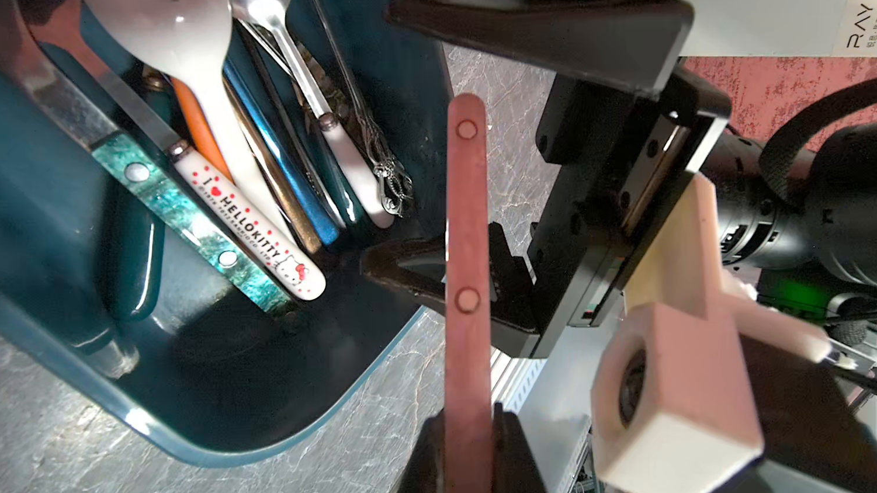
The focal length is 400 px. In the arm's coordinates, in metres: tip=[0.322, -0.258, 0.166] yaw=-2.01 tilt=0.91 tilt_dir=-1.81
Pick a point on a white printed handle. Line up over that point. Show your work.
White printed handle: at (274, 249)
Spot straight below the gripper: (237, 275)
Offset right in the picture ≈ 0.013 m
Offset up in the picture ≈ 0.010 m
Picture right, in the arm's axes = (cos(yaw), sin(yaw)) = (cos(-2.01), sin(-2.01)) = (-0.425, -0.905)
Picture up, in the arm's axes = (-sin(yaw), cos(yaw)) = (0.905, -0.425)
Move = offset right × picture right + offset up × picture up = 0.013 × (-0.425, -0.905) + 0.010 × (0.905, -0.425) = (0.004, -0.016) m
New position = tip + move = (0.322, -0.258) + (0.004, -0.016) = (0.326, -0.274) m
Distance to move = √(0.004² + (-0.016)²) = 0.016 m
Lined up to begin with (within 0.02 m)? 0.016 < 0.02, so yes
